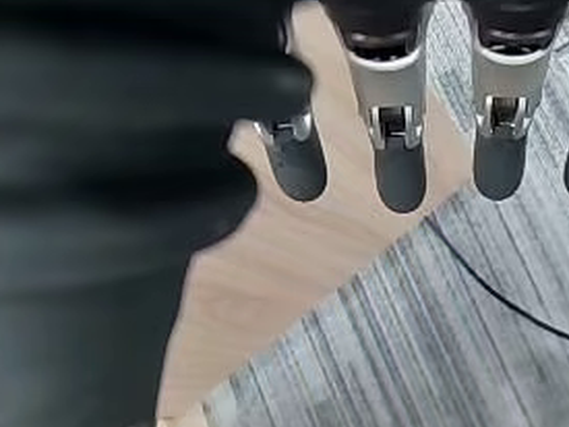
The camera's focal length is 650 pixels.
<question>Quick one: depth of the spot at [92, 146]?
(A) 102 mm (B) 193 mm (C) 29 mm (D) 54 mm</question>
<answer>(D)</answer>
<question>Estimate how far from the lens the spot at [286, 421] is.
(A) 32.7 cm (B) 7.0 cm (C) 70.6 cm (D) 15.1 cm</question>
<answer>(C)</answer>
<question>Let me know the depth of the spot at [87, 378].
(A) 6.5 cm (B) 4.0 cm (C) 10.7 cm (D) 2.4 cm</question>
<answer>(A)</answer>
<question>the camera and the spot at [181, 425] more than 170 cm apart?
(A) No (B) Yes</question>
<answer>(A)</answer>
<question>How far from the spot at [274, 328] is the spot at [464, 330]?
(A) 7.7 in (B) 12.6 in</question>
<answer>(A)</answer>
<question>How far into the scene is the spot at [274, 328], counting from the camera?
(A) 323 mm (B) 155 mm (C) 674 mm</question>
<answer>(C)</answer>
